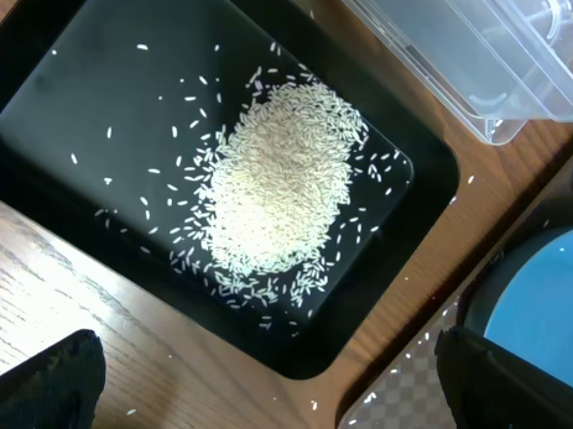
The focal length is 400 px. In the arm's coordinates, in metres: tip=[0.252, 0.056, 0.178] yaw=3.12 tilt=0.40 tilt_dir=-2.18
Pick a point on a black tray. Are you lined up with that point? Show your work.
Black tray: at (5, 108)
Where the gripper would land: (204, 224)
Offset right in the picture ≈ -0.119 m
Offset up in the picture ≈ 0.074 m
Picture right, in the arm's axes = (cos(yaw), sin(yaw)) = (cos(3.12), sin(3.12)) = (-1.000, 0.022)
Picture up, in the arm's axes = (-sin(yaw), cos(yaw)) = (-0.022, -1.000)
Move = offset right * picture right + offset up * picture up = -0.119 * (-1.000, 0.022) + 0.074 * (-0.022, -1.000) = (0.117, -0.077) m
New position = tip + move = (0.252, 0.056) + (0.117, -0.077) = (0.369, -0.021) m
Distance to move = sqrt(0.117^2 + (-0.077)^2) = 0.140 m
Lined up (within 0.02 m)? 0.140 >= 0.02, so no
